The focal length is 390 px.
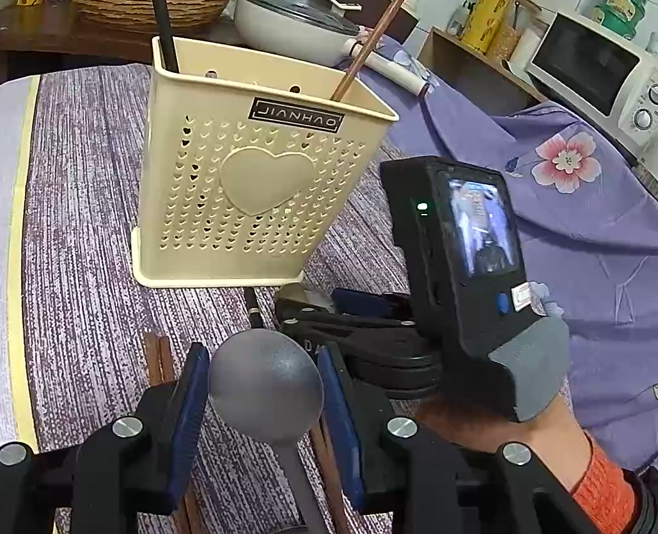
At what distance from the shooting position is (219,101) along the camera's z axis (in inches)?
6.72

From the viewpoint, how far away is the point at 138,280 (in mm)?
249

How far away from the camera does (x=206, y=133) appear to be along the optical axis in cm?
18.3

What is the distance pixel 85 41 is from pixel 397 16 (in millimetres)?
770

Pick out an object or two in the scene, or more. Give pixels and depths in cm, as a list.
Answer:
- dull grey metal spoon [265,389]: 11.6 cm

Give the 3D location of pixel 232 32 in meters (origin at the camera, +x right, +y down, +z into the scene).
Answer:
(-0.213, -0.565, 0.807)

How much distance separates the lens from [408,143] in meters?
0.798

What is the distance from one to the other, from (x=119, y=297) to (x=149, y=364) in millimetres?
57

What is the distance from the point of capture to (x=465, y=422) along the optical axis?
153mm

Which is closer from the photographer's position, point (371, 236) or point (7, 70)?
point (371, 236)

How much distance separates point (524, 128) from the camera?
0.814m

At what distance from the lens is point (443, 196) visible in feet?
0.513

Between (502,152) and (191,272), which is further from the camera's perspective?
(502,152)

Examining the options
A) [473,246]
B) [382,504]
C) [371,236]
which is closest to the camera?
[382,504]

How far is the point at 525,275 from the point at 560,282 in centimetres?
58.6

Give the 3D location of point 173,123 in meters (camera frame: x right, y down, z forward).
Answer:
(-0.073, -0.070, 0.171)

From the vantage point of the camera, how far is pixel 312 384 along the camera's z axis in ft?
0.387

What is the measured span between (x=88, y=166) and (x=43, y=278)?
139 millimetres
